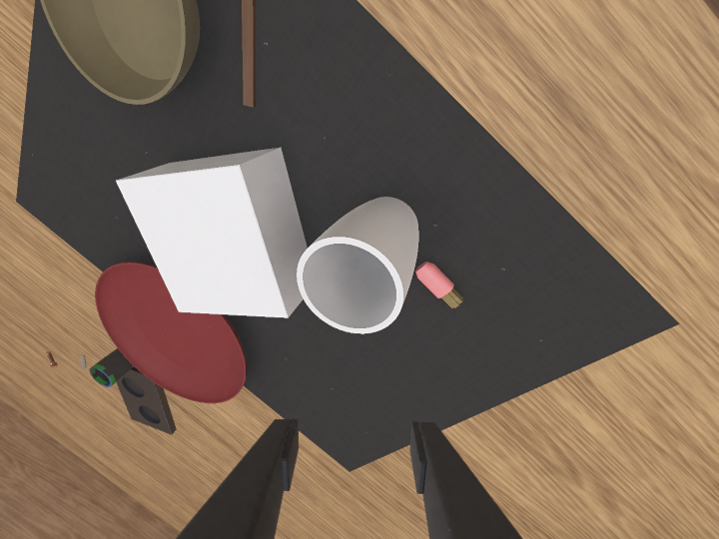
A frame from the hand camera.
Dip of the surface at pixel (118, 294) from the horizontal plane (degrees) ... 26
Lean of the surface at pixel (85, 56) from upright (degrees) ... 19
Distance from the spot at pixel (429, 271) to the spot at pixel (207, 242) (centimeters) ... 18.4
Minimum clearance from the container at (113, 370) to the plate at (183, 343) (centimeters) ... 1.5
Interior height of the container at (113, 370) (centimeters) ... 4.8
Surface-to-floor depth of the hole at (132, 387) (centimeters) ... 0.6
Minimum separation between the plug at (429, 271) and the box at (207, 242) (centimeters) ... 10.2
